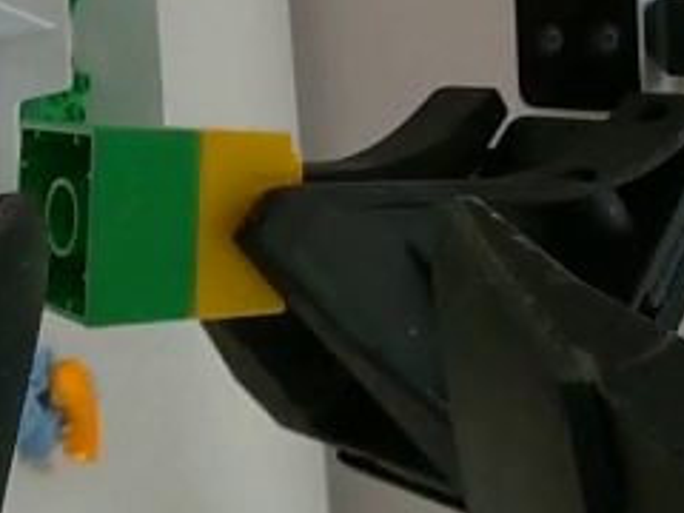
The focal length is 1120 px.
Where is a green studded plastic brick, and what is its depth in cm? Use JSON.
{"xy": [115, 192], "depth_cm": 17.3}
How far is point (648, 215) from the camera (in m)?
0.24
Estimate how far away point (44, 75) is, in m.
0.41
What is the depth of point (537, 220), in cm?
22.5
